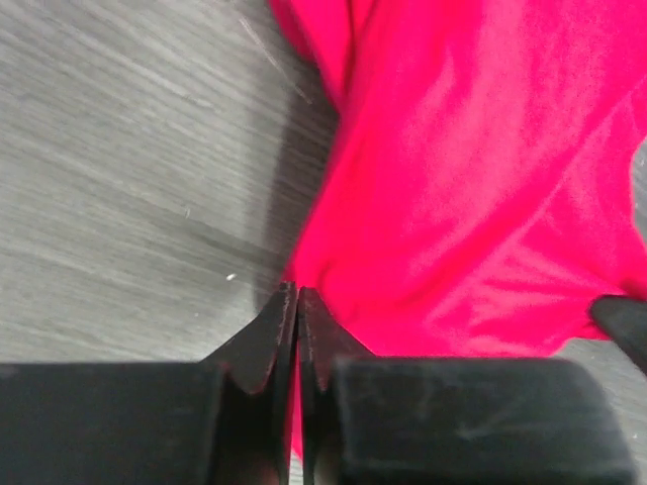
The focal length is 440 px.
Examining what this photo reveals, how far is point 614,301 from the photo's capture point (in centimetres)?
23.9

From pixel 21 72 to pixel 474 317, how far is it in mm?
200

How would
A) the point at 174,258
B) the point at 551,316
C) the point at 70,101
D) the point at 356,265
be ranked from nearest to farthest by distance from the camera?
the point at 70,101
the point at 174,258
the point at 356,265
the point at 551,316

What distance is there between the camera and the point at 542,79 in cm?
19.3

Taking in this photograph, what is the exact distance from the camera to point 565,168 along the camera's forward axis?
20.4 cm

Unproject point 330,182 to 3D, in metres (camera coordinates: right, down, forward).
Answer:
(0.002, -0.022, 0.161)

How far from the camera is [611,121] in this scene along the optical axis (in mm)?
219

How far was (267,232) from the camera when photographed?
0.542 ft

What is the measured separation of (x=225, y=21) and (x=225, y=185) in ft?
0.179

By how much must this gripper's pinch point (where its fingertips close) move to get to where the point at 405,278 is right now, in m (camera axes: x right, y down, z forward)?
(0.043, -0.004, 0.031)

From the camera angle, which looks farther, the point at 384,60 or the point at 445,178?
the point at 445,178

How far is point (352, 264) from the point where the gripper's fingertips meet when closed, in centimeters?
3.3

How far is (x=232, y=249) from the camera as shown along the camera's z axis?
0.160m

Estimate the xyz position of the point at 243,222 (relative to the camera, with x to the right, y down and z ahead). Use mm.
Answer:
(-30, -7, 160)

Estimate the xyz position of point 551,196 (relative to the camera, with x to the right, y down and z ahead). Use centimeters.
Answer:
(10.5, -2.1, 20.5)

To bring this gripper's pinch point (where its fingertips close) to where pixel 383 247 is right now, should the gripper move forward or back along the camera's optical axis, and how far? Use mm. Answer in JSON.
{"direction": "forward", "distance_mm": 26}

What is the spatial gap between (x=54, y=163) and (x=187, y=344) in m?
0.076

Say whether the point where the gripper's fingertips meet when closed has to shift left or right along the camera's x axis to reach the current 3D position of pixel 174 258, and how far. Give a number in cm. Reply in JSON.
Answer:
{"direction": "left", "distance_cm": 4.3}

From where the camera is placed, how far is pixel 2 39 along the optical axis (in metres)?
0.118

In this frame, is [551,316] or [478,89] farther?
[551,316]

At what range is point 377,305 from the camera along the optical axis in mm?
179

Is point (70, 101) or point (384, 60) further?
point (384, 60)

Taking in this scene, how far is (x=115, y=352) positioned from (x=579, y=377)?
14.8 centimetres

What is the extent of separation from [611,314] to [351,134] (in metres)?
0.182

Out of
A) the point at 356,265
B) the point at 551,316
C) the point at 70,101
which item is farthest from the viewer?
the point at 551,316

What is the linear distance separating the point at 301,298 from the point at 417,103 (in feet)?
0.289

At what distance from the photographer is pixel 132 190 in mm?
141
